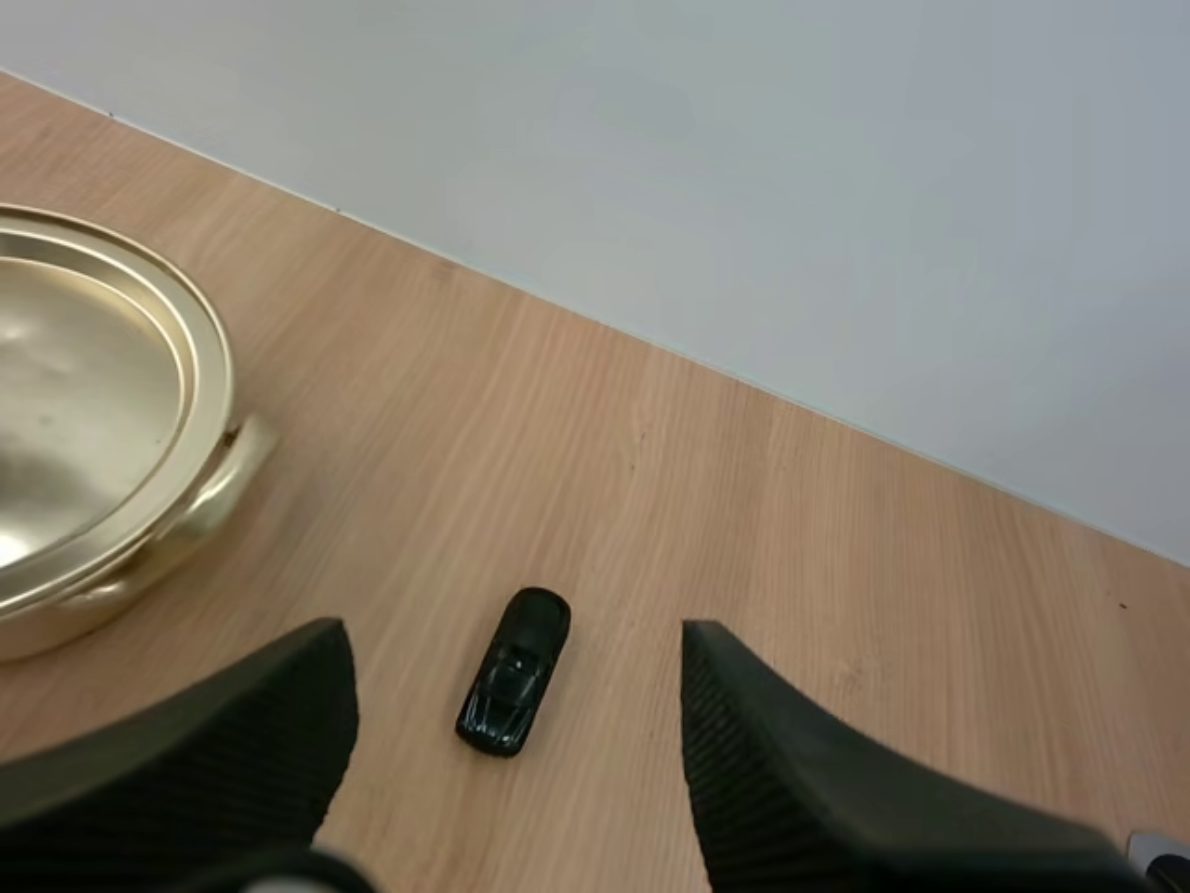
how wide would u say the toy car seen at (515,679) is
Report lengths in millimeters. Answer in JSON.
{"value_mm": 27}

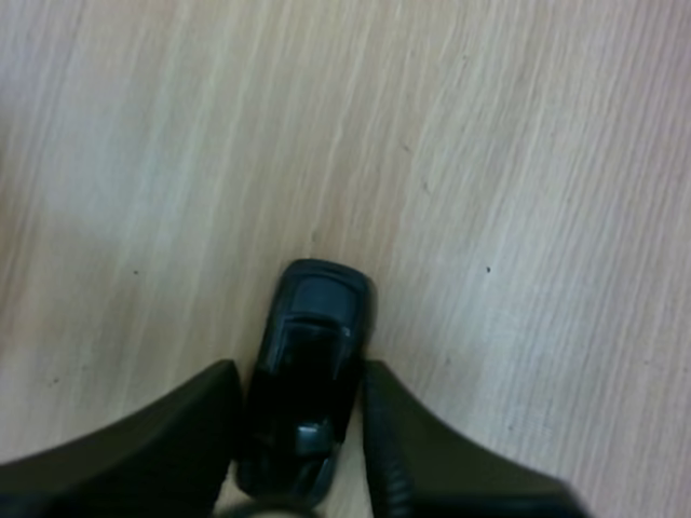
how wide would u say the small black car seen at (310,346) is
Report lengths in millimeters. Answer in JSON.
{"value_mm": 27}

